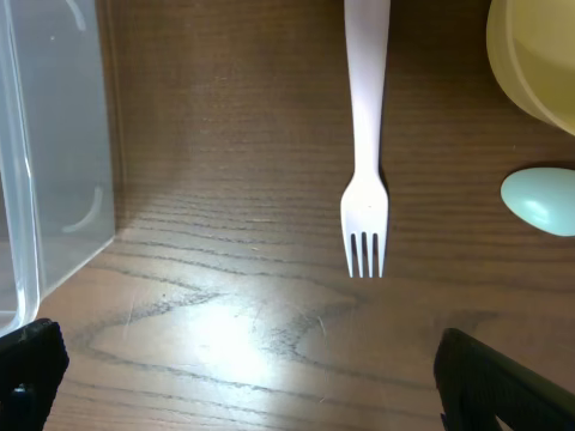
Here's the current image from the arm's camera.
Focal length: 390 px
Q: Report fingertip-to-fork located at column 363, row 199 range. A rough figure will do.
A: About 0.14 m.
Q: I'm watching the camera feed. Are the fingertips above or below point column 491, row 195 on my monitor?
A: Below.
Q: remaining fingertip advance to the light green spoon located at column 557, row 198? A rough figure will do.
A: About 0.11 m.
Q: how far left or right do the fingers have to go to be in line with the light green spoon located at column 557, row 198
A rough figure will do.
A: Right 0.16 m.
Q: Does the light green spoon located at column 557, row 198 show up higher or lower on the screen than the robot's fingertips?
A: Higher.
